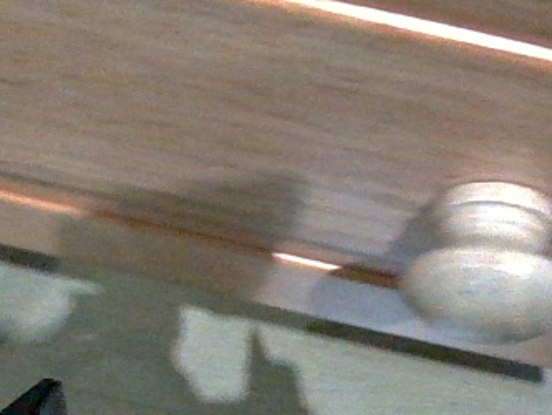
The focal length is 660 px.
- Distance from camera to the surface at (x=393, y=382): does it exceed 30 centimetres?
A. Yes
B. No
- A.
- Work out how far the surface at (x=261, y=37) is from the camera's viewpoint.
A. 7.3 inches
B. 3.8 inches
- B.
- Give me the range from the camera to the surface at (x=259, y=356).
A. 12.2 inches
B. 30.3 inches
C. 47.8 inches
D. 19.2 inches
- D.
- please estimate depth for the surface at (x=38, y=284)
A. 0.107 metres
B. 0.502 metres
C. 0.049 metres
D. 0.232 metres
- B.
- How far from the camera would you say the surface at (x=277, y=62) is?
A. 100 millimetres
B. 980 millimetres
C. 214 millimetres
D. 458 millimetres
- A.
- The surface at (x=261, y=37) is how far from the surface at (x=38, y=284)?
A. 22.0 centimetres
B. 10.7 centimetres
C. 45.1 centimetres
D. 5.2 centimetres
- C.
